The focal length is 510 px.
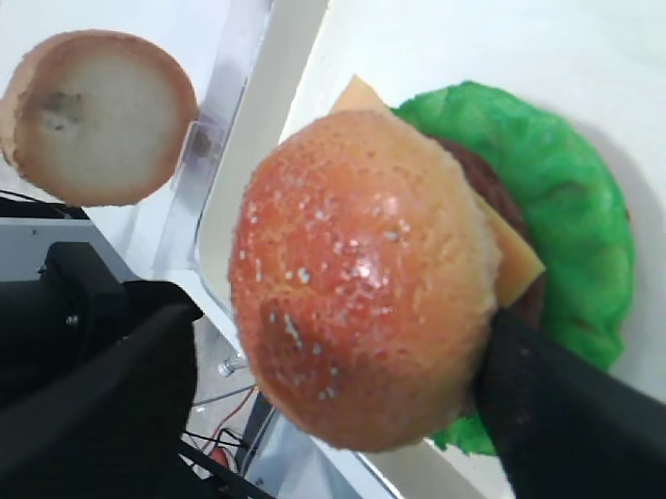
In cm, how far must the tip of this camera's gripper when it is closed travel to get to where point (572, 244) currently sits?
7.5

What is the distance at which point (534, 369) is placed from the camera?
0.091m

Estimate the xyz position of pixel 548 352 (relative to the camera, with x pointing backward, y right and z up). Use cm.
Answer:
(-9.3, 3.9, -2.2)

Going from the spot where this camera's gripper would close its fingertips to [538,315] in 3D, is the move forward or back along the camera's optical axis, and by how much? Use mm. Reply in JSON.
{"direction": "forward", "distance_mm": 19}

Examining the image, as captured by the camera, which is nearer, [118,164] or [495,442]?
[495,442]

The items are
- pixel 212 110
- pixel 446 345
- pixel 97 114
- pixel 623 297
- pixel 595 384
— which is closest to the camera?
pixel 595 384

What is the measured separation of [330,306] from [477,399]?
0.143 feet

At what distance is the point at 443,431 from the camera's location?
0.170 meters

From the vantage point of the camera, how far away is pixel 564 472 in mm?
80

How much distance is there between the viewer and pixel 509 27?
0.603 ft

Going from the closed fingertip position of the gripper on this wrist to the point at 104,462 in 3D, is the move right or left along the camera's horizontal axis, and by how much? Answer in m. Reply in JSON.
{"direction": "left", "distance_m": 0.035}

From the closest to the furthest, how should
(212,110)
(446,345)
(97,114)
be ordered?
(446,345)
(97,114)
(212,110)

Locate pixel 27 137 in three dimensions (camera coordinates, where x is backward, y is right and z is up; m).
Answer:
(-0.237, -0.143, 0.044)

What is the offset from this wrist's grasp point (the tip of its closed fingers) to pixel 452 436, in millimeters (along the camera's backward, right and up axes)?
(-46, 39, -42)

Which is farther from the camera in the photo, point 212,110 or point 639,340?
point 212,110

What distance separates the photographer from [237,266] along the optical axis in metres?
0.122

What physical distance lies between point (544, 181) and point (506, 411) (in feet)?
0.247

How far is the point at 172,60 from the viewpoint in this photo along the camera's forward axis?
0.271m

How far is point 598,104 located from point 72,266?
0.380m

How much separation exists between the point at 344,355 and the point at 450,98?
0.333 feet

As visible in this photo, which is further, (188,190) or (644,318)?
(188,190)

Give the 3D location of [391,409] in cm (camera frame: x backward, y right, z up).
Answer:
(-10.8, 1.2, -3.7)

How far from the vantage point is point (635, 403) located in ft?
0.249

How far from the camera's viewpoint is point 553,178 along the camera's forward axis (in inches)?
5.87

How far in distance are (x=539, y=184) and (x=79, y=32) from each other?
0.216 meters

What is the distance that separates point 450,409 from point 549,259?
63 millimetres

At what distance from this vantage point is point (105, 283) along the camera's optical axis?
39.4 centimetres
